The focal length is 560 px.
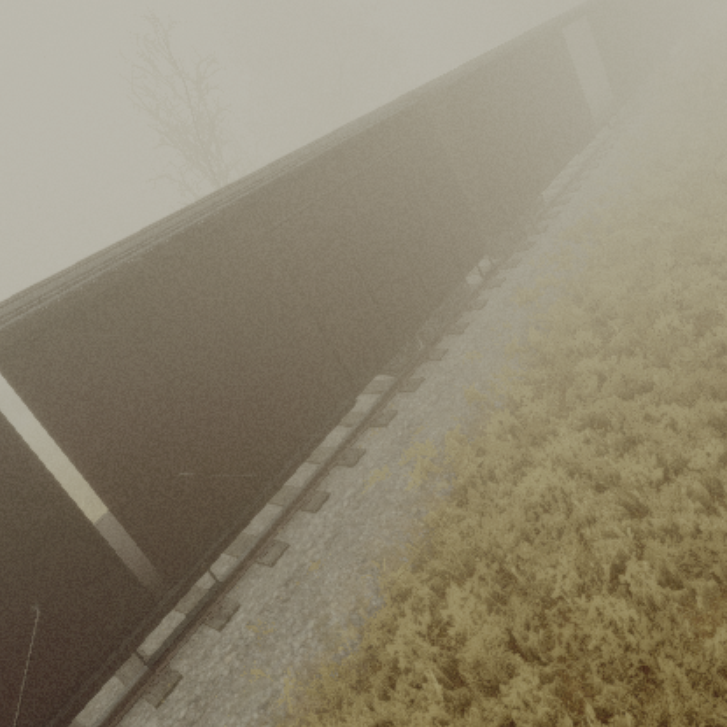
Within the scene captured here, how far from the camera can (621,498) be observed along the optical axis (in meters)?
7.16

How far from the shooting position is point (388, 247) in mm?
10186

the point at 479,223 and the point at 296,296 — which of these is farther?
the point at 479,223

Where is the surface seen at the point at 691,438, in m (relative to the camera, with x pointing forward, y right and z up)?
(7.19, 4.23, -0.94)

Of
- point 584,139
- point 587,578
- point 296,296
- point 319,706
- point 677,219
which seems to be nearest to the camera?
point 587,578

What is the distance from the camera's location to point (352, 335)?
944 centimetres

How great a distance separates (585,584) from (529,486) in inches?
56.1

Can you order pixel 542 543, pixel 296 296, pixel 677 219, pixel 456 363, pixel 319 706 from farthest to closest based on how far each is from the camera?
pixel 677 219
pixel 456 363
pixel 296 296
pixel 542 543
pixel 319 706

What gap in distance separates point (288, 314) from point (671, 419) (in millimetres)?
5616

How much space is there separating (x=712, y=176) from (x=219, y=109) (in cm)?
1676

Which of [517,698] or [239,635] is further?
[239,635]

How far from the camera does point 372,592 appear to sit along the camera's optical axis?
25.5 feet

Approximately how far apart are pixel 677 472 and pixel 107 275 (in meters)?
7.49

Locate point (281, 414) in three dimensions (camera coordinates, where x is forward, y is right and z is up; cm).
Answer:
(837, -118, -69)

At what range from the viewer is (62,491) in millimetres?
6345

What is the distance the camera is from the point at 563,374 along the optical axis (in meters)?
9.74

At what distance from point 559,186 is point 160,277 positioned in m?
15.5

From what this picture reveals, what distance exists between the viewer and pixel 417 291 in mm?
10696

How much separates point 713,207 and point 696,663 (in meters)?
10.7

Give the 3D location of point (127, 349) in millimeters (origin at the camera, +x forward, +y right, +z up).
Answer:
(6845, -2806, 208)

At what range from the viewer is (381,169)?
10.2 meters

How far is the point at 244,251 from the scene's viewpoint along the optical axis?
8051 millimetres

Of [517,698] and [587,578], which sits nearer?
[517,698]
